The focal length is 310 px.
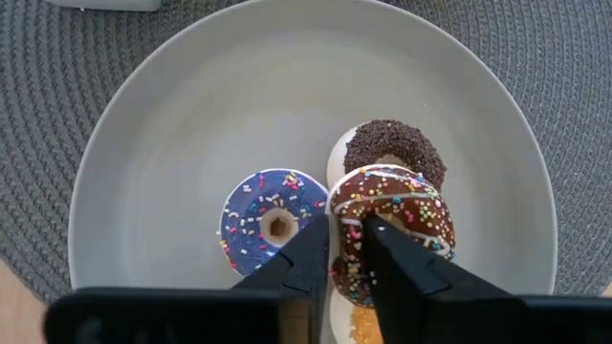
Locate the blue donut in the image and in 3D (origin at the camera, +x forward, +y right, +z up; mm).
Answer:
[247,225], at (121, -24, -19)

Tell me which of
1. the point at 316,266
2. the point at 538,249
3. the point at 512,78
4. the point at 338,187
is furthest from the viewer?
the point at 512,78

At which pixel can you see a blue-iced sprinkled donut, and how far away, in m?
(270, 219), 0.124 m

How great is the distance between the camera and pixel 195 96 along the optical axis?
5.48 inches

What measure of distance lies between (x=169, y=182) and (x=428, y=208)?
0.348 feet

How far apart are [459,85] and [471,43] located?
0.125ft

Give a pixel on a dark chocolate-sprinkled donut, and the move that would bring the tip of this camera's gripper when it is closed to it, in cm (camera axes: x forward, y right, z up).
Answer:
(394, 150), offset (1.8, 2.5, 2.9)

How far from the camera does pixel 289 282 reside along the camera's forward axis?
60 millimetres

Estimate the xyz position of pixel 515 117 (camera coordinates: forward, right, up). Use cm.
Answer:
(13.3, 9.0, 2.5)

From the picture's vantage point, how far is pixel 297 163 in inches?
5.60

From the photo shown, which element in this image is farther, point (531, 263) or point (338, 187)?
point (531, 263)

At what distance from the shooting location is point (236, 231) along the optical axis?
0.394ft

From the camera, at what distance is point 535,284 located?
0.12m

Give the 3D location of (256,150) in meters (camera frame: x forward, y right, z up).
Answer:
(0.141, -0.024, 0.012)

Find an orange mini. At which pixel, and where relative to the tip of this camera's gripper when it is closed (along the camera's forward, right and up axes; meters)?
(363, 328), offset (0.000, 0.009, -0.035)

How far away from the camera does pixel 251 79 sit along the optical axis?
14.4 cm

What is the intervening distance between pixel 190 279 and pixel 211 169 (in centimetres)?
4.8

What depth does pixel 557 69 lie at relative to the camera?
6.47 inches

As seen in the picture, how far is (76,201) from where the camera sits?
0.386ft

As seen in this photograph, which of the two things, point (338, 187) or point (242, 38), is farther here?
point (242, 38)

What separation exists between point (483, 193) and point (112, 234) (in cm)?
16.3
